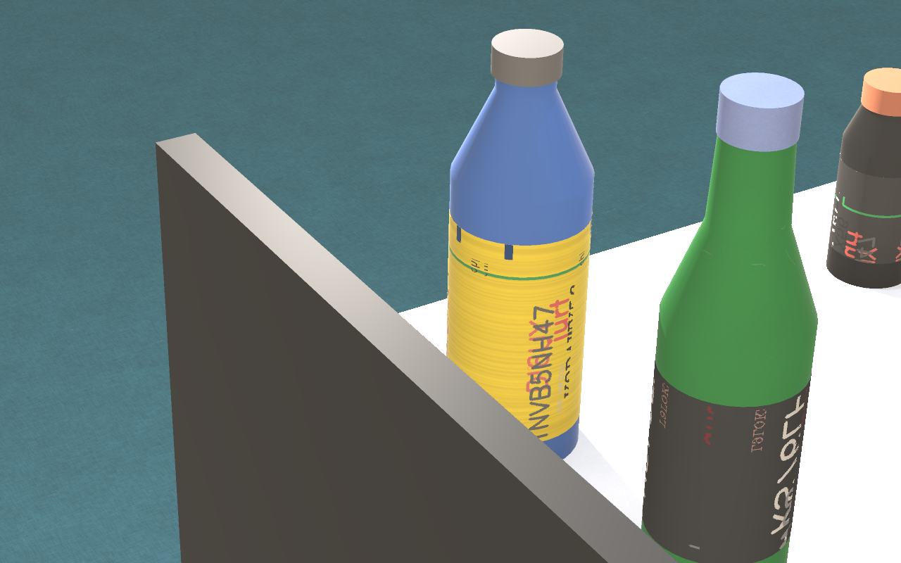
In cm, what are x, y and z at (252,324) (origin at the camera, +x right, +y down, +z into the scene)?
(-8.6, 1.9, 87.9)

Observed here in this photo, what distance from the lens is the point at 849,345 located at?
3.328 feet

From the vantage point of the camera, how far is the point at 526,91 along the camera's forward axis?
2.759 ft

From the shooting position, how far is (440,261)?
2.871 m

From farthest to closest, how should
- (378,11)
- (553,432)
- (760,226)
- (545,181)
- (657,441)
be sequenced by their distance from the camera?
(378,11) → (553,432) → (545,181) → (657,441) → (760,226)

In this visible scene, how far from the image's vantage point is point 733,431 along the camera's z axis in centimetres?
76.4

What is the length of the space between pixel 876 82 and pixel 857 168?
0.045 meters

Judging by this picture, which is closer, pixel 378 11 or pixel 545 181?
pixel 545 181

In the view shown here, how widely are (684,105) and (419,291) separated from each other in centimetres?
74.3

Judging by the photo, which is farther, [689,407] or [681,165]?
[681,165]

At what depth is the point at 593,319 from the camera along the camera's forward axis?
1031 mm

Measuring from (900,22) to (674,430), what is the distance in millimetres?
2999

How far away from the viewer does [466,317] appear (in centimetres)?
88.7

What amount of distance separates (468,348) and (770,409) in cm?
17.4

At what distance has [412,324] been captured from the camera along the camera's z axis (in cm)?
102.4

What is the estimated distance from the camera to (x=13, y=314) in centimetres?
272.8

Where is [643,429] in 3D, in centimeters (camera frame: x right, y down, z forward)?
(9.0, 6.9, 94.7)
